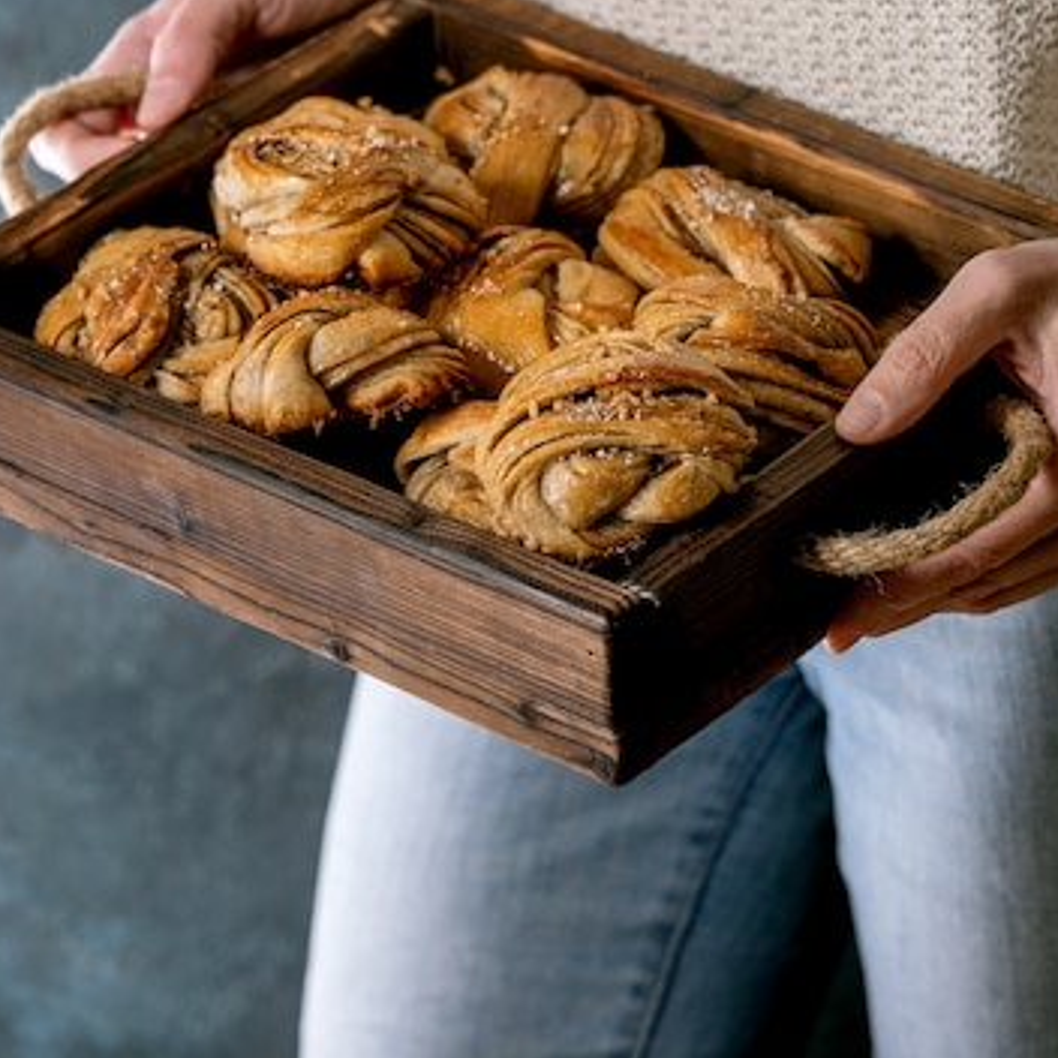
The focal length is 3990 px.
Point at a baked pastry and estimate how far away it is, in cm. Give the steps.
Pixel: (611, 443)
Endpoints: (485, 485), (749, 398)
Apparent span = sqrt((749 - 485)^2 + (485 - 398)^2) = 278 px
Actual span: about 9.1 cm
Depth = focal length * actual span / apparent span = 3990 * 9.1 / 278 = 130.6 cm
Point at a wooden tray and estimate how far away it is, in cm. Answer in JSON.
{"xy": [344, 497], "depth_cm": 131.4}
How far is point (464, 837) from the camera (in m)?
1.74
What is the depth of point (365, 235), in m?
1.41
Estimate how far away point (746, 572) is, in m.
1.31
